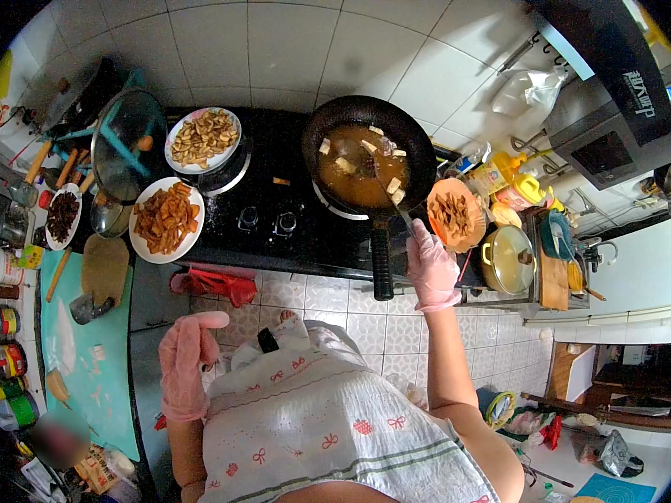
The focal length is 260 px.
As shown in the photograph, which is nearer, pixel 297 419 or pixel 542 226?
pixel 297 419

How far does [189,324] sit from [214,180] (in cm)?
46.5

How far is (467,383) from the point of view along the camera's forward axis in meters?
0.360

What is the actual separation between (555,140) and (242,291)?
128.2 cm

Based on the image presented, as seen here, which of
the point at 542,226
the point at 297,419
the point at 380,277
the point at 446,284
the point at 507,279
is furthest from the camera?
the point at 542,226

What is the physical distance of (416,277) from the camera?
39.8cm

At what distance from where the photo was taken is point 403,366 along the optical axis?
147.5 centimetres

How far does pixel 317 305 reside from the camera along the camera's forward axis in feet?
4.775

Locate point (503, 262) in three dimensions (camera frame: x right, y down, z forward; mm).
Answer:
(613, 34, 800)

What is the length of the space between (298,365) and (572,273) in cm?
153.2

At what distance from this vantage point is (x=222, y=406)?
262 millimetres

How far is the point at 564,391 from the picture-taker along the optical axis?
168.8cm

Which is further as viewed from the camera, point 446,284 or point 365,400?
point 446,284

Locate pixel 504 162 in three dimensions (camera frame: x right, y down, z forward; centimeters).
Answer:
(57.4, -31.1, 70.7)

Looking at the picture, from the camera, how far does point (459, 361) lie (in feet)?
1.205

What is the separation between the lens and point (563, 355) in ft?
6.135

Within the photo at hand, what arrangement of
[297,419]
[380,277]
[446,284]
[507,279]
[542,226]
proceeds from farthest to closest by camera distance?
[542,226]
[507,279]
[380,277]
[446,284]
[297,419]

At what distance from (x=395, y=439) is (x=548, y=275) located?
1.175m

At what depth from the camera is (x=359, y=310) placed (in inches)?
59.62

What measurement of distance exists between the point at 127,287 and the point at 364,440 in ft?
2.440

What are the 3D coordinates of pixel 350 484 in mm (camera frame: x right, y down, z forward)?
(11, 197, 151)

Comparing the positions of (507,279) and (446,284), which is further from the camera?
(507,279)

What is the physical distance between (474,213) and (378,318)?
947 mm
